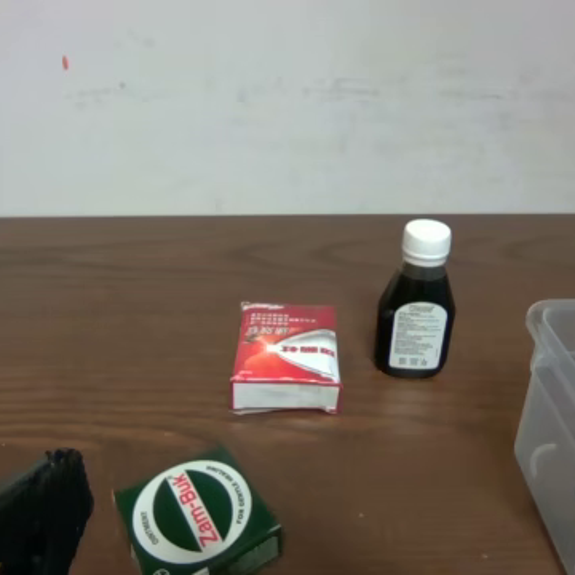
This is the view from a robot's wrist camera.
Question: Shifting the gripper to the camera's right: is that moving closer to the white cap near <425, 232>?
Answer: yes

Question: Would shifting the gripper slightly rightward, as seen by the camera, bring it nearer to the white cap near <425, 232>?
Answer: yes

